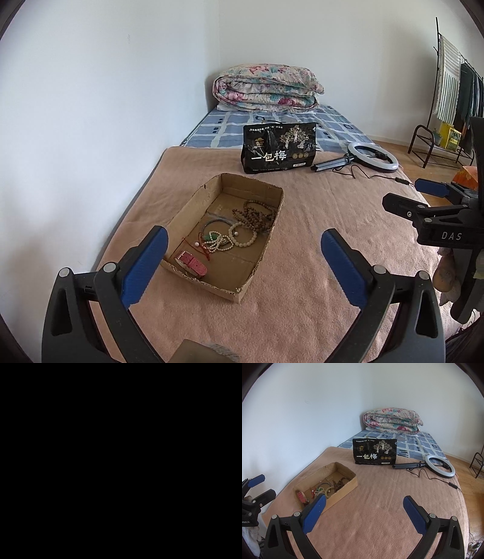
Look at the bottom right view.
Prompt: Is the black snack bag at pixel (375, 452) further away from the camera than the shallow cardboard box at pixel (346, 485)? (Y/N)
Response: Y

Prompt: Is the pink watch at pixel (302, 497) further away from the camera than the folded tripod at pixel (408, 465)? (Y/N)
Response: N

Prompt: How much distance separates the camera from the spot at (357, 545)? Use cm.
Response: I'd say 20.4 centimeters.

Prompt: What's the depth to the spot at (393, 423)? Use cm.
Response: It's about 100.9 centimeters away.

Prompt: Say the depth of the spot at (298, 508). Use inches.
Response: Looks like 11.9 inches.

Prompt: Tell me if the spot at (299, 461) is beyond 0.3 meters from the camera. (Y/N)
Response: Y

